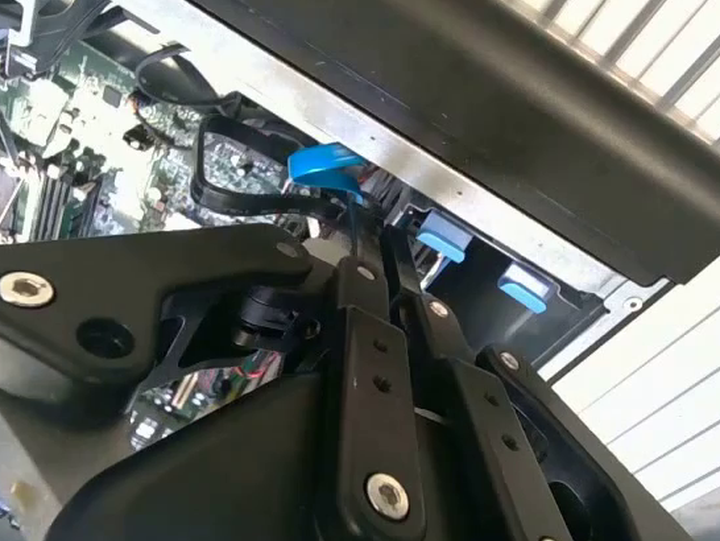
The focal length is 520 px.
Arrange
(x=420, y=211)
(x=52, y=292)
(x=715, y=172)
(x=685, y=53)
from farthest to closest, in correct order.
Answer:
1. (x=685, y=53)
2. (x=420, y=211)
3. (x=715, y=172)
4. (x=52, y=292)

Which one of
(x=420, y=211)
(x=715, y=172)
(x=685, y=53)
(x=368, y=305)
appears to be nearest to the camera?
(x=368, y=305)

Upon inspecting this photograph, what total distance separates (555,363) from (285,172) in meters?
0.203

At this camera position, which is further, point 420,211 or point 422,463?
point 420,211

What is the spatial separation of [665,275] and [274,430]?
0.393ft

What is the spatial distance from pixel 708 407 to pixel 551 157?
336mm

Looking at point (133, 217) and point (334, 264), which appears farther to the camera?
point (133, 217)

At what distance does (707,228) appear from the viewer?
0.448 feet

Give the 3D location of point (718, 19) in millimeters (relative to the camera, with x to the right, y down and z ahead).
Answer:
(168, -118, 242)

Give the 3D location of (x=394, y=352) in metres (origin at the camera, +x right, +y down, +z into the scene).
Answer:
(0.006, 0.015, 0.095)

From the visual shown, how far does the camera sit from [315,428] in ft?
0.264

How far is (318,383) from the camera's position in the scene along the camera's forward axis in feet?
0.293

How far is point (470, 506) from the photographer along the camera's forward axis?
0.261ft

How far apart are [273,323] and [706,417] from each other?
0.392m

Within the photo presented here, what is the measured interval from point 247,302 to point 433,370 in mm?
40

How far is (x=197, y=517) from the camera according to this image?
60 millimetres

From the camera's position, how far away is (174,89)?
12.21 inches

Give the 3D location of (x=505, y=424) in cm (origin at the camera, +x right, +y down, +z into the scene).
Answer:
(2.5, 2.6, 9.0)

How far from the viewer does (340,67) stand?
13.2 cm

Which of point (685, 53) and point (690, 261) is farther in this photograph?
point (685, 53)

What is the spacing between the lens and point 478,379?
3.93 inches

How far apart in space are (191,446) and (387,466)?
0.084 ft

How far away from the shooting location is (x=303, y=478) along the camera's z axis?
0.072 m
